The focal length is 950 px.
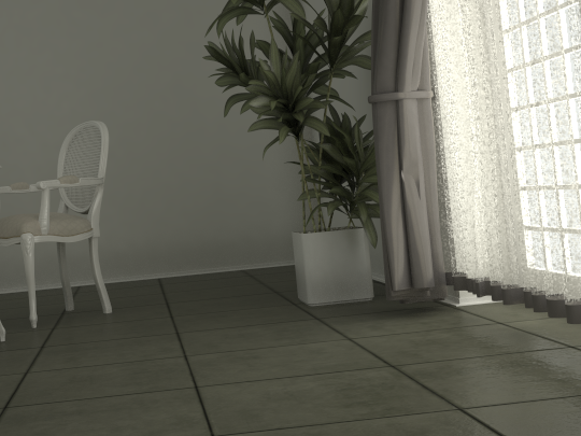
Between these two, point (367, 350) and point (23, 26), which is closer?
point (367, 350)

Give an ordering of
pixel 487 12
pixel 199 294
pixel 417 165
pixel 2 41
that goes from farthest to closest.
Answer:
pixel 2 41 → pixel 199 294 → pixel 417 165 → pixel 487 12

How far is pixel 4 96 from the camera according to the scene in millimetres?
6848

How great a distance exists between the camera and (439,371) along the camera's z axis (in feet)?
9.56

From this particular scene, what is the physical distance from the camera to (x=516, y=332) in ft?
11.5

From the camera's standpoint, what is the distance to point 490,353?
10.3 feet

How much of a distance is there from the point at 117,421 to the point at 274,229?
4.66 m

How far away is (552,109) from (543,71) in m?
0.18

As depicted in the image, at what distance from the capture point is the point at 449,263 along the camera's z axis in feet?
13.9

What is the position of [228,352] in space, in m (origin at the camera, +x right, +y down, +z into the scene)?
(-0.23, 0.49, 3.54)

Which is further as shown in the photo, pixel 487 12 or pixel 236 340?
pixel 236 340

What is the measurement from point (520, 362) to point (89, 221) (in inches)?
109

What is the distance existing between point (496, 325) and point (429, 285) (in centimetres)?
43

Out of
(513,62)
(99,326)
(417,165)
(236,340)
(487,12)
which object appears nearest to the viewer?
(513,62)

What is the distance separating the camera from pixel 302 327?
4.01 meters

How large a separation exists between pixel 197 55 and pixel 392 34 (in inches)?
134

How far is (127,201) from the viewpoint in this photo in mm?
7016

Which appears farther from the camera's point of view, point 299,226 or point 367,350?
point 299,226

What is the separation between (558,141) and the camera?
2953 millimetres

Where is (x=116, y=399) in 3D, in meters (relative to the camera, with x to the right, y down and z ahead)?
(-0.52, 0.54, 2.85)

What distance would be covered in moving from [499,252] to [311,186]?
12.5 ft

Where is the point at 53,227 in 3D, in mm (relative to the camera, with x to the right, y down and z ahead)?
(-1214, 52, 4793)

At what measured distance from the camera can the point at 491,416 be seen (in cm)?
236
